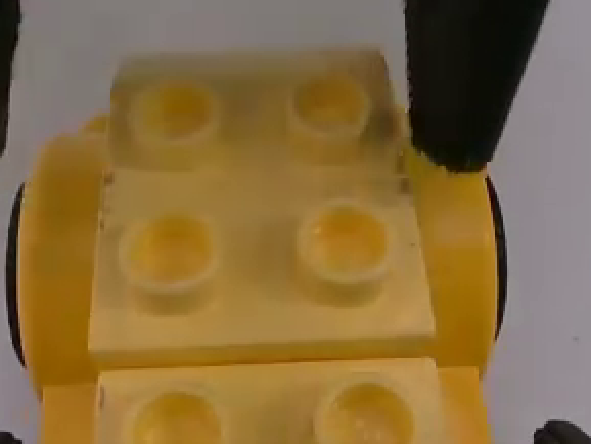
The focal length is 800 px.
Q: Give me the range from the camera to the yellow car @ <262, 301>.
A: About 7.9 cm.
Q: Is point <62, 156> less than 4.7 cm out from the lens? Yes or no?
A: no
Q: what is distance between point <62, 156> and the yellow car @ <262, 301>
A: Around 3.4 cm, point to point.
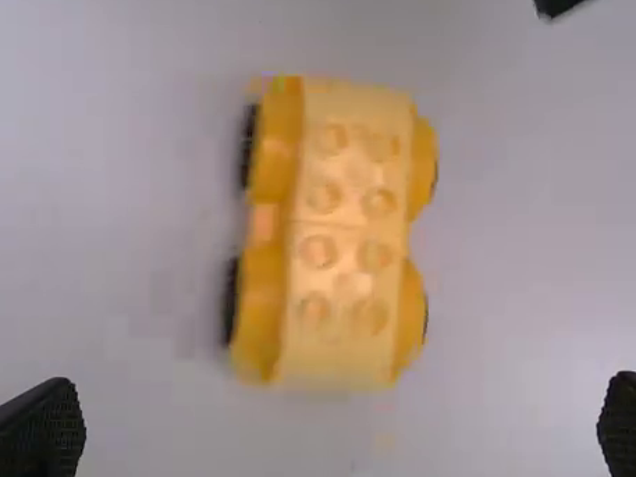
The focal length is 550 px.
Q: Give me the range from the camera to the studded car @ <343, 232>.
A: About 14.6 cm.
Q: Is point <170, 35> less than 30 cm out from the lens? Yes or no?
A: yes
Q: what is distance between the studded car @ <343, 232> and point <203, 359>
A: Around 6.6 cm, point to point.
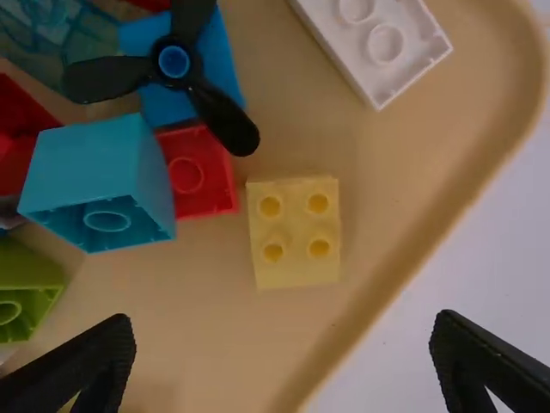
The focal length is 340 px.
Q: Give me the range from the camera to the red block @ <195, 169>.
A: About 12.2 cm.
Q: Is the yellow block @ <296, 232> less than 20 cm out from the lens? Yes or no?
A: yes
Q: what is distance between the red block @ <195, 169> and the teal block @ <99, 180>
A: Around 3.5 cm, point to point.
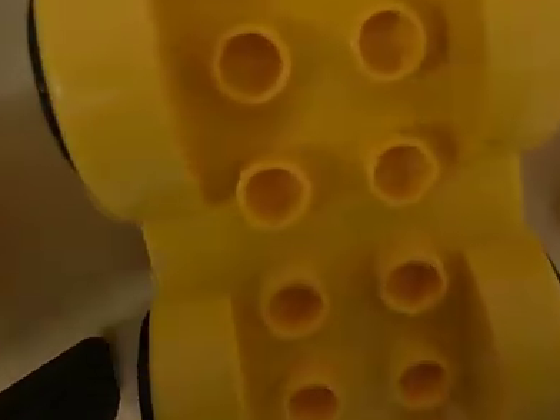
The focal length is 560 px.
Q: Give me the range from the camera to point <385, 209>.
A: About 7.0 cm.
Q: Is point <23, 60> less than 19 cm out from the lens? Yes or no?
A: yes
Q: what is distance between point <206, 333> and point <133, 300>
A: Around 3.6 cm, point to point.
